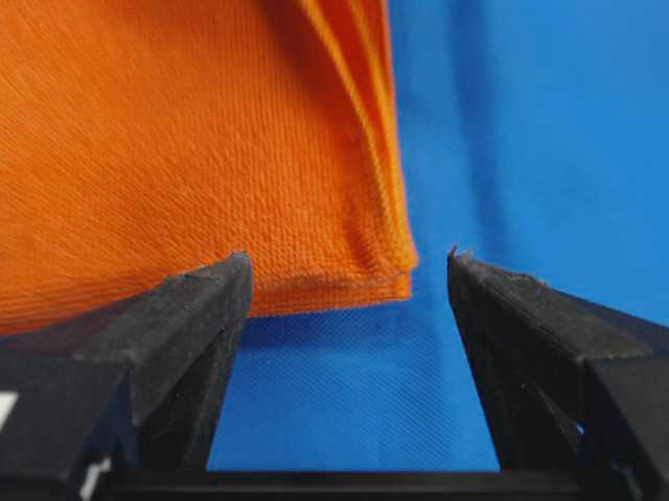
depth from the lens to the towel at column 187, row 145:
230mm
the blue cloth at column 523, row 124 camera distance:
244mm
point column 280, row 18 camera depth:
239mm
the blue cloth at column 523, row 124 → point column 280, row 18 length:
96mm
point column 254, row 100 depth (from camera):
233mm
